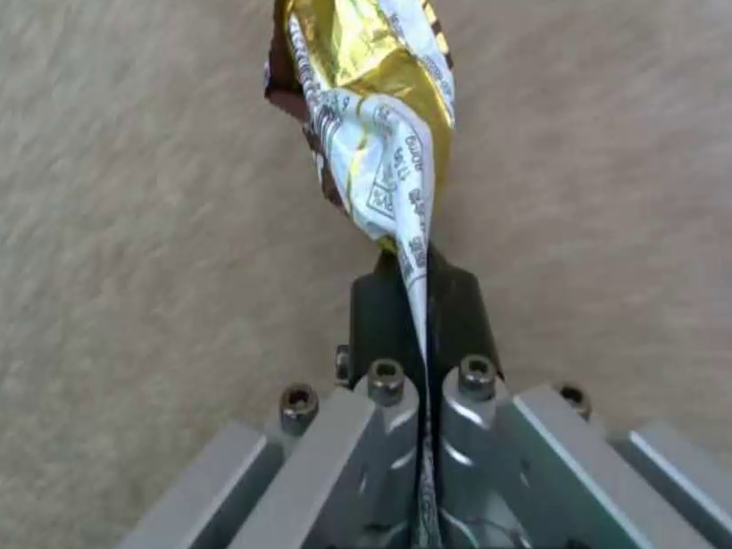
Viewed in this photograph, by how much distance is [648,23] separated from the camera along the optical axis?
17.5 centimetres

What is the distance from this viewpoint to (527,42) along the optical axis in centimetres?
17.3

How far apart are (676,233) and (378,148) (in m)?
0.129

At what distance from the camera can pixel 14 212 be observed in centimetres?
16.3

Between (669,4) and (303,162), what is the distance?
156mm

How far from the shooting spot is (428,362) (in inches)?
4.10

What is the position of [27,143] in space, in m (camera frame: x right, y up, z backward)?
(-0.131, 0.038, -0.166)

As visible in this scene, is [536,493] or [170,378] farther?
[170,378]

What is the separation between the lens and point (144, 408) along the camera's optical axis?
157mm

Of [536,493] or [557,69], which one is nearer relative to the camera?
[536,493]

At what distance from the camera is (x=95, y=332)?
160mm

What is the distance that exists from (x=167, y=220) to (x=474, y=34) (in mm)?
132

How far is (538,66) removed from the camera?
172mm

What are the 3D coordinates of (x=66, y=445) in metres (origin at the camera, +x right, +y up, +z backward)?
(-0.108, -0.046, -0.156)

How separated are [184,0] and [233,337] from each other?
0.104m

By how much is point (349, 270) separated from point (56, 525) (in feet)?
0.407

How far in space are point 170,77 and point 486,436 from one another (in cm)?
15.4

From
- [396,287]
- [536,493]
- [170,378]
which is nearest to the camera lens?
[536,493]

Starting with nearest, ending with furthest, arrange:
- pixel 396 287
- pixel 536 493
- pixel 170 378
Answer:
1. pixel 536 493
2. pixel 396 287
3. pixel 170 378

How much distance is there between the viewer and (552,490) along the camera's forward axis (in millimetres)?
73

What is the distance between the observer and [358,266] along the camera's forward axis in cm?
16.2

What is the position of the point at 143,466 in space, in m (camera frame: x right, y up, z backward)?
(-0.080, -0.052, -0.156)
